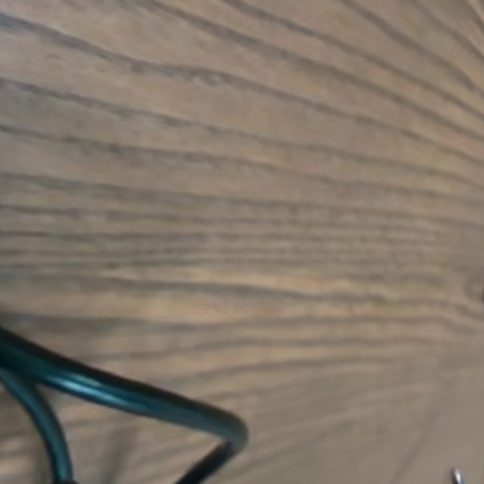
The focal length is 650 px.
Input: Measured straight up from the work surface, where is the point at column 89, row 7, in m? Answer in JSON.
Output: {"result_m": 0.000}
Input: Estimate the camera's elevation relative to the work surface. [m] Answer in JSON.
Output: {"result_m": 0.115}
